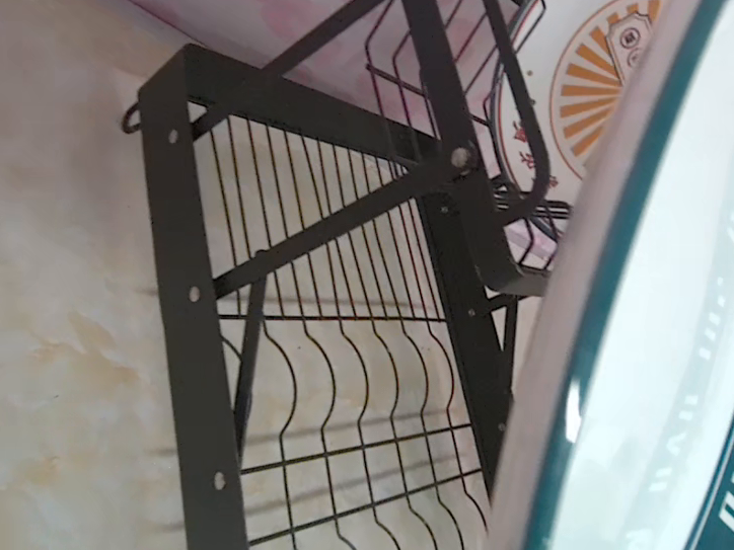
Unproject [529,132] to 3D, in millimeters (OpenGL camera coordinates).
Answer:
(67, 55, -267)

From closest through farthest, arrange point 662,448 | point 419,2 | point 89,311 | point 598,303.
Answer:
point 598,303 < point 662,448 < point 419,2 < point 89,311

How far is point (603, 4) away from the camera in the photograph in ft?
1.311

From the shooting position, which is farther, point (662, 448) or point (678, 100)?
point (662, 448)

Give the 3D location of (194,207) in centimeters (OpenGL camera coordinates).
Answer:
(-9.4, 3.8, -41.0)

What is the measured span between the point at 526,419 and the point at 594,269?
0.056 feet

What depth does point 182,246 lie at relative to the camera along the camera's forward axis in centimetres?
41.4

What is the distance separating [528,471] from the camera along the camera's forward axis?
0.071 meters

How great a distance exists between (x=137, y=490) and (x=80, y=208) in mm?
158

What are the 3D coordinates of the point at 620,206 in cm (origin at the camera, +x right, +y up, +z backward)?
(2.7, 0.7, -6.9)

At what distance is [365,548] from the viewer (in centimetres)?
48.8

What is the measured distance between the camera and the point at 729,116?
0.474 feet

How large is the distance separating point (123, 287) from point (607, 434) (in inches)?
14.27

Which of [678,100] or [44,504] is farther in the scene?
[44,504]

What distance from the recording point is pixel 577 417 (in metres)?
0.068

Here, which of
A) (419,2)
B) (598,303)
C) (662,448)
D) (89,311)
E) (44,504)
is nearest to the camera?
(598,303)

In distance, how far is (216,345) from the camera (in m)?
0.385

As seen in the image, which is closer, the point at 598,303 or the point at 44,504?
the point at 598,303

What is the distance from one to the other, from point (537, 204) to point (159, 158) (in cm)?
26.2

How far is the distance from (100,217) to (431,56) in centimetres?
24.3

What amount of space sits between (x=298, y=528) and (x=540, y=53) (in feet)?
1.044

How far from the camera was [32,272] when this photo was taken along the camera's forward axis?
1.343 ft

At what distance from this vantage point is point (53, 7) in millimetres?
475
